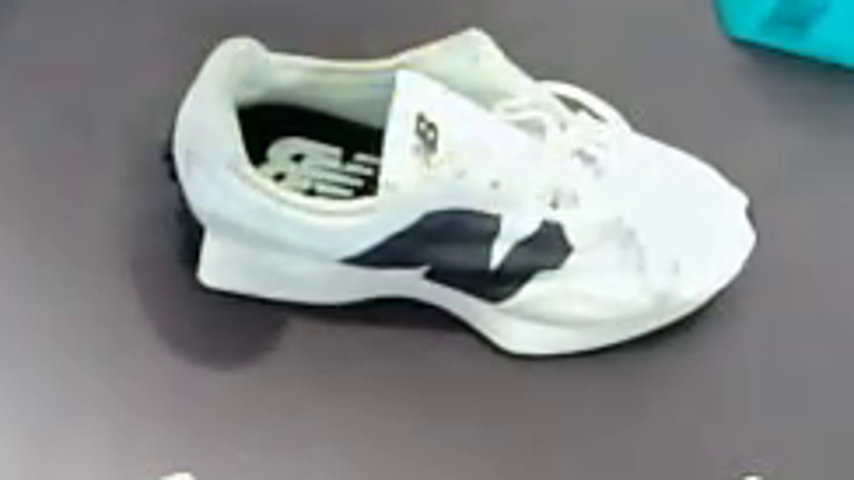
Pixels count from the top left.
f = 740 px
[INFO] the shoe located at column 470, row 187 grip opening (millimeters): 118
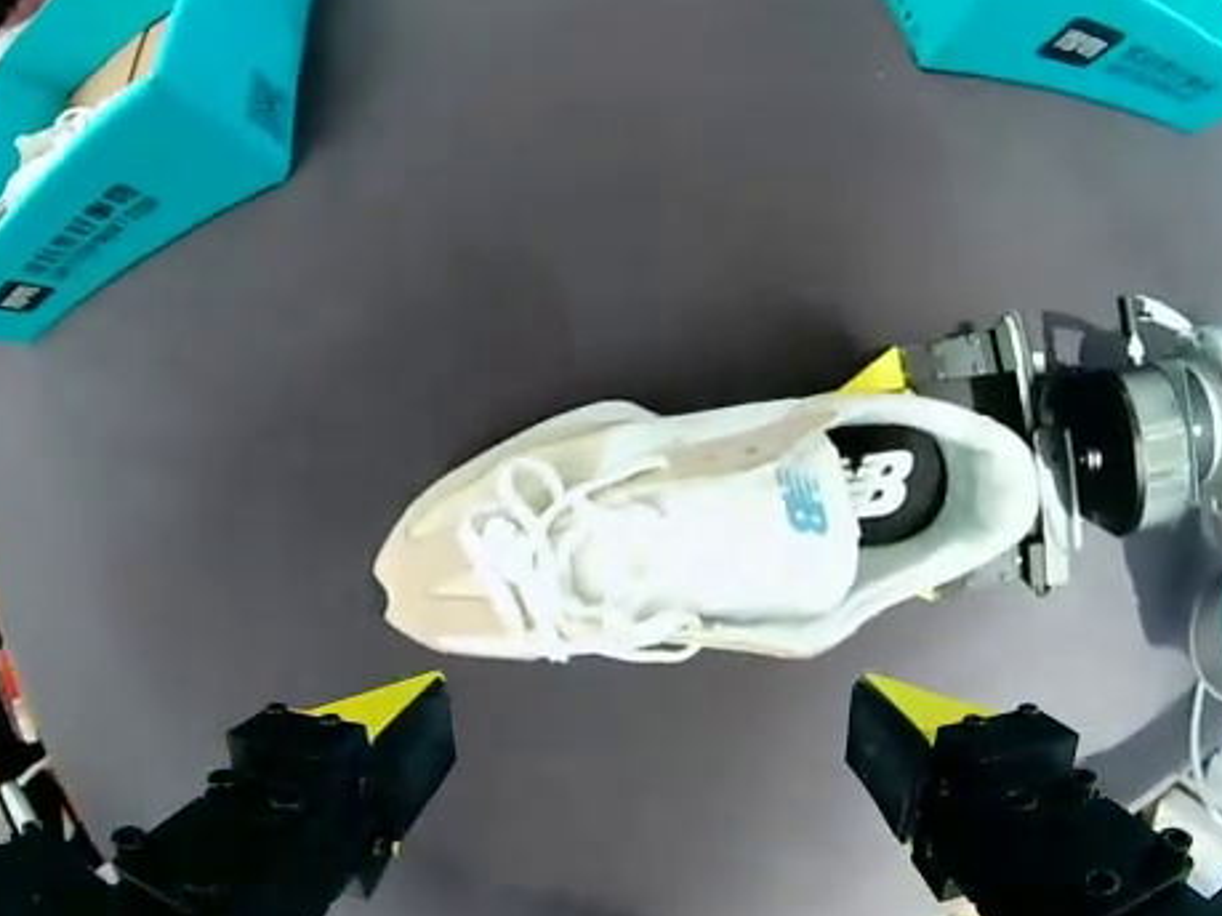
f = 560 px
[INFO] the tongue grip opening (millimeters): 51
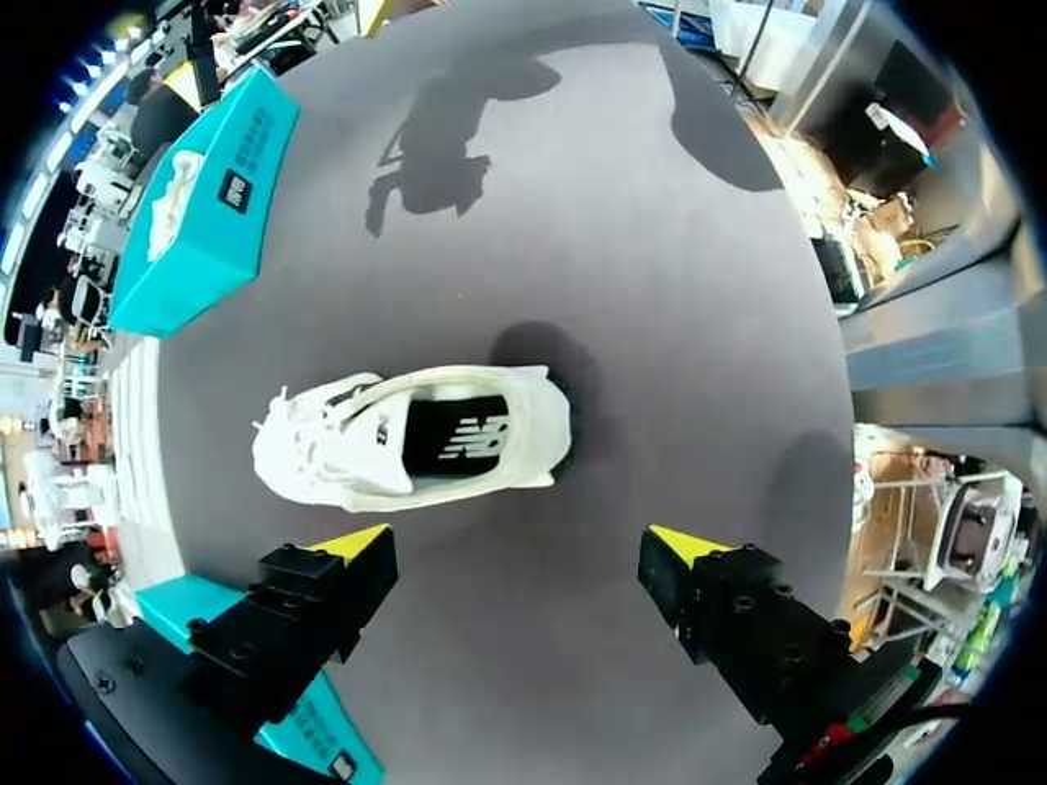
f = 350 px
[INFO] the white shoe grip opening (millimeters): 77
